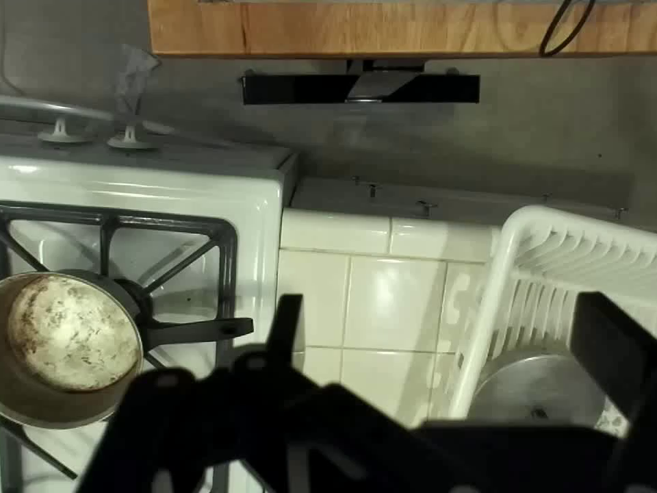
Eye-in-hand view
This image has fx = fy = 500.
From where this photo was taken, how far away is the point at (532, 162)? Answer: 1.43 m
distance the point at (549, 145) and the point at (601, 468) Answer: 1.50 m
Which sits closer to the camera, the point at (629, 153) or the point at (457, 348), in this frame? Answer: the point at (457, 348)
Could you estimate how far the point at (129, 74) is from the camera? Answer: 1.33 m
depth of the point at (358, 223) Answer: 0.57 m
